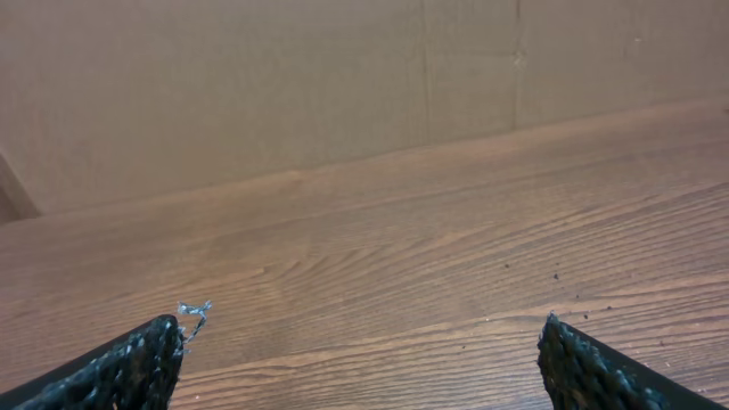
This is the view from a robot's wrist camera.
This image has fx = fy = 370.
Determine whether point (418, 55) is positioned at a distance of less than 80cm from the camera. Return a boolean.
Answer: True
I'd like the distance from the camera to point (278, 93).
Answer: 55.6cm
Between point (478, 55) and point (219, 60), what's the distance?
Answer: 38.4cm
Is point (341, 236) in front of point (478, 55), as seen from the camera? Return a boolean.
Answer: True
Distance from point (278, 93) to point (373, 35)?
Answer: 16.3cm
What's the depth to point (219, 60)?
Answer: 52.8cm
